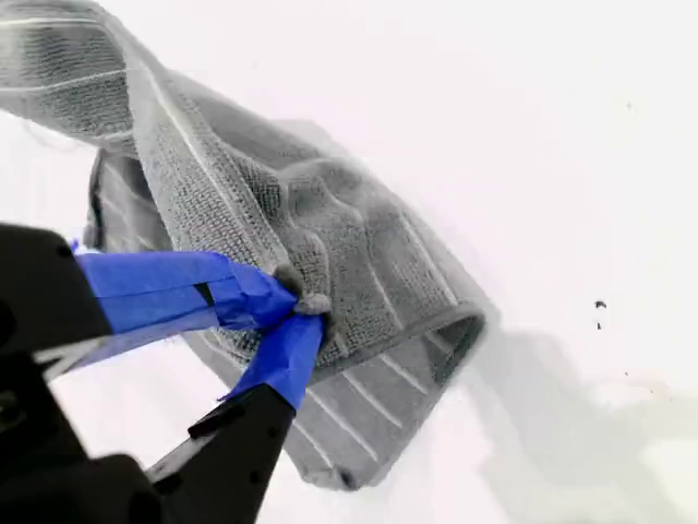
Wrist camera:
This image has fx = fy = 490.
Query: Estimate depth: pixel column 608, row 384.
a. 88 millimeters
b. 187 millimeters
c. 851 millimeters
d. 399 millimeters
Result: b. 187 millimeters
Query: The table at column 458, row 110 is how far from the camera?
a. 204 millimeters
b. 117 millimeters
Result: a. 204 millimeters
Query: distance from camera to pixel column 598, row 442?
a. 192 millimeters
b. 306 millimeters
Result: a. 192 millimeters
Query: What's the camera's distance to pixel column 635, row 48?
a. 358 millimeters
b. 170 millimeters
Result: b. 170 millimeters
Query: Pixel column 644, row 54 is how far from the camera?
a. 169 millimeters
b. 266 millimeters
Result: a. 169 millimeters
Query: Distance of pixel column 529, row 111 from the lens?
a. 399 millimeters
b. 190 millimeters
Result: b. 190 millimeters
Query: Please give distance of the table at column 458, row 110 from pixel column 635, row 48.
a. 92 millimeters
b. 45 millimeters
c. 65 millimeters
d. 131 millimeters
Result: c. 65 millimeters
